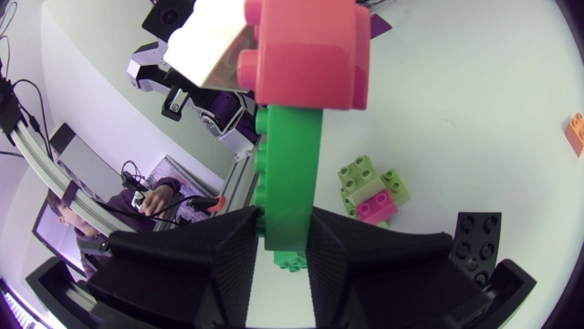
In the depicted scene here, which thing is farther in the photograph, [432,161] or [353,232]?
[432,161]

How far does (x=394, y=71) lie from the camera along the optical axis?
0.310m

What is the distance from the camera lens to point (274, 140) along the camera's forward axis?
0.083 metres

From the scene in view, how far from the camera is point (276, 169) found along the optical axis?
0.086 meters

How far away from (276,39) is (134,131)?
1.541 m

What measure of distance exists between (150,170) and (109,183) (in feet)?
3.344

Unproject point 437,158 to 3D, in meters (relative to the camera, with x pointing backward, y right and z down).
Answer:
(-0.171, 0.157, 0.005)

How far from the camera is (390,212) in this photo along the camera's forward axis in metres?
0.149

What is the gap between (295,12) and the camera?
60mm

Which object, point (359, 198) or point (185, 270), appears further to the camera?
point (359, 198)

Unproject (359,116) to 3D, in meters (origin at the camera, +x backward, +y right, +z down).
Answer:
(-0.306, 0.116, -0.058)

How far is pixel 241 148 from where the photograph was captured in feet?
1.375

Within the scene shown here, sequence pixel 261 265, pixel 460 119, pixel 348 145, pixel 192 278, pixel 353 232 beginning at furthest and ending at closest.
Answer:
1. pixel 348 145
2. pixel 261 265
3. pixel 460 119
4. pixel 353 232
5. pixel 192 278

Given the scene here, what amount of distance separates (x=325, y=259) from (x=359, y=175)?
108 mm

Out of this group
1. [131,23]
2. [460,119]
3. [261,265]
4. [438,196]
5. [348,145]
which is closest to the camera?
[438,196]

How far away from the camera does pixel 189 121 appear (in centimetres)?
129.9

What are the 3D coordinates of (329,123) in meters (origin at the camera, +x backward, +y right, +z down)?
(-0.350, 0.078, -0.052)

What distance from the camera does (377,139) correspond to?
0.250 m

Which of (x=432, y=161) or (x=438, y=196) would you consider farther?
(x=432, y=161)

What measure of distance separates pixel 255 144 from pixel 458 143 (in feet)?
1.142

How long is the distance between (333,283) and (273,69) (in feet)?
0.243

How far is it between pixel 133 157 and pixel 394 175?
1.855 meters

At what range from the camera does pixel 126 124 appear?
3.763 feet
